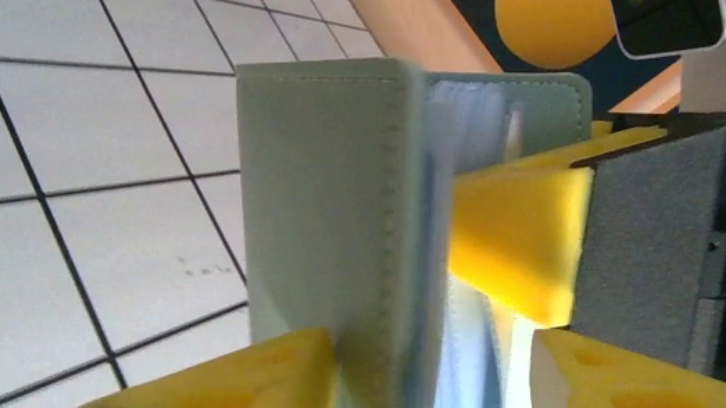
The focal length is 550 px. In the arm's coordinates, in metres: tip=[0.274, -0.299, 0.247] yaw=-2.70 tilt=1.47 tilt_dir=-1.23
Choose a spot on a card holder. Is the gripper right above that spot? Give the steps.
Card holder: at (335, 132)
Going straight down, the gripper lands: below the picture
Error right in the picture ~ -0.034 m
Error up in the picture ~ 0.019 m
Picture right, in the arm's axes = (cos(yaw), sin(yaw)) = (cos(-2.70), sin(-2.70)) = (-0.904, -0.427)
Picture up, in the arm's axes = (-sin(yaw), cos(yaw)) = (0.427, -0.904)
Move = error right * picture right + error up * picture up = -0.034 * (-0.904, -0.427) + 0.019 * (0.427, -0.904) = (0.039, -0.003) m
Goal = tip + move = (0.274, -0.299) + (0.039, -0.003) = (0.313, -0.302) m
Length of the move = sqrt(0.039**2 + (-0.003)**2) = 0.039 m
Lined up (within 0.02 m)? 0.039 >= 0.02, so no
